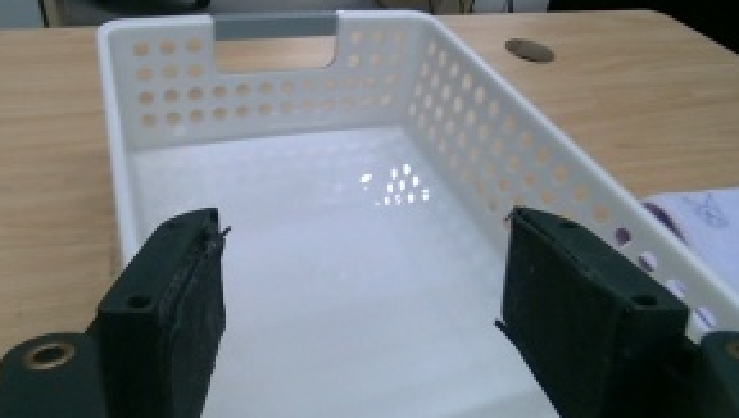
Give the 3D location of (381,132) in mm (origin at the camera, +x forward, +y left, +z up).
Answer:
(405, -7, 55)

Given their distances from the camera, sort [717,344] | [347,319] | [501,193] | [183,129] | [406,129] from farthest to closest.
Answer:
[406,129] → [183,129] → [501,193] → [347,319] → [717,344]

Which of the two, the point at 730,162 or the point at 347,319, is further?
the point at 730,162

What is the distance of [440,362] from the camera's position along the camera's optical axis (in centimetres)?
26.6

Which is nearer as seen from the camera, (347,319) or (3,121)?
(347,319)

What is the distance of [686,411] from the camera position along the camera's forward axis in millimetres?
70

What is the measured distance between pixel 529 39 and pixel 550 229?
533mm

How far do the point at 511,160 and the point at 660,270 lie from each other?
0.099m

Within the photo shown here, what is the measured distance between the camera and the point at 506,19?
0.615 metres

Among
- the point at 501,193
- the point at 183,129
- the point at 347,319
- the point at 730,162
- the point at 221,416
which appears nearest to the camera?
the point at 221,416

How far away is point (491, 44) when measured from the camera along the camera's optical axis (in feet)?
1.835

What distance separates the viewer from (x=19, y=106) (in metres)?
0.359

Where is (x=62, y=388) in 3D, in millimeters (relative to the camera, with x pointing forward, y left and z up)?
(56, 33, -19)

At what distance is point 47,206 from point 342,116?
7.79 inches

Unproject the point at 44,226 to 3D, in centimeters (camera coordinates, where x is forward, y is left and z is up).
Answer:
(28.5, 17.6, -1.0)

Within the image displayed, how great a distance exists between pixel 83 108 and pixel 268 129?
132 mm

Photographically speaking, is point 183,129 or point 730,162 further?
point 730,162

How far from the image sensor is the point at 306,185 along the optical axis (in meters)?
0.345

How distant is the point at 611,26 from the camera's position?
64.4 centimetres

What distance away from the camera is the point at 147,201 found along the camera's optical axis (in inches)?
12.22

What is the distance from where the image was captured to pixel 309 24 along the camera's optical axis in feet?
1.129

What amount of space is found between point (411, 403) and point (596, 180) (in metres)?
0.130
